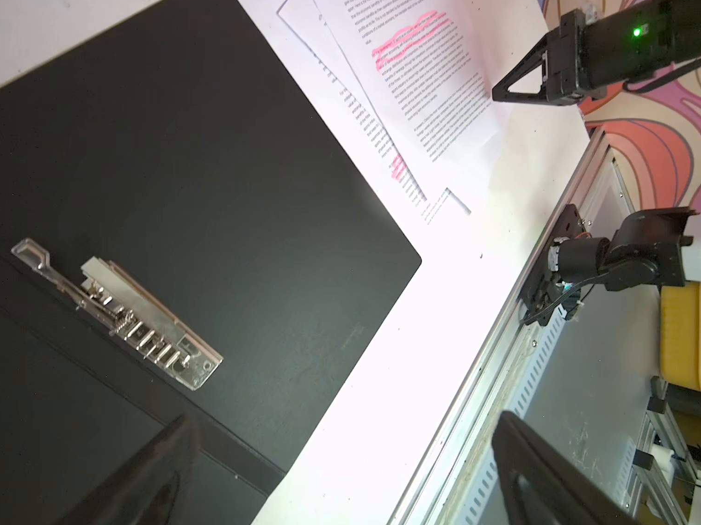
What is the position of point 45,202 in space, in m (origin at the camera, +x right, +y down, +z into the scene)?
(-0.187, -0.035, 0.182)

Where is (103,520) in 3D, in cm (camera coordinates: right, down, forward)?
(-4.7, 4.6, 5.8)

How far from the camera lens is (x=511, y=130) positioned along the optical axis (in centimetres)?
44.8

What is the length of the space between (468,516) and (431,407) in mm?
141

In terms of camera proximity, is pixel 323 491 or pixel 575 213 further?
pixel 575 213

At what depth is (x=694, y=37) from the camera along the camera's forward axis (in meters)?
0.260

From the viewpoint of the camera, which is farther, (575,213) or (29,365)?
(575,213)

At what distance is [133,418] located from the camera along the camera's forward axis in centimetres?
20.4

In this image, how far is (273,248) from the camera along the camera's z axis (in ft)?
0.845

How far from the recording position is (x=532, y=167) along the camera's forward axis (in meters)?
0.475

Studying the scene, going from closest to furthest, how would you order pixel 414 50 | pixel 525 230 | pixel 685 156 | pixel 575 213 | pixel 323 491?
pixel 323 491
pixel 414 50
pixel 525 230
pixel 575 213
pixel 685 156

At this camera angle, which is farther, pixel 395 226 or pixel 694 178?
pixel 694 178

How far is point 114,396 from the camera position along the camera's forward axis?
19.9 cm

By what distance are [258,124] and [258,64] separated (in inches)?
1.90

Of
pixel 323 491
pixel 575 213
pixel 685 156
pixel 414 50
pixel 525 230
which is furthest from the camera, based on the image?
pixel 685 156

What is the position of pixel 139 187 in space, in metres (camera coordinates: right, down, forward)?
(-0.146, -0.049, 0.208)

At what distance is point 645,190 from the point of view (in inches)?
25.21

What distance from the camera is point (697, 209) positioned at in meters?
0.609

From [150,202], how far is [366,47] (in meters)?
0.251

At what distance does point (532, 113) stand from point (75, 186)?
56.1cm

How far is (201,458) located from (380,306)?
19.1cm

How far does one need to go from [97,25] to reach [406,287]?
319 mm

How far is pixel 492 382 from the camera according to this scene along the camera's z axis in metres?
0.410
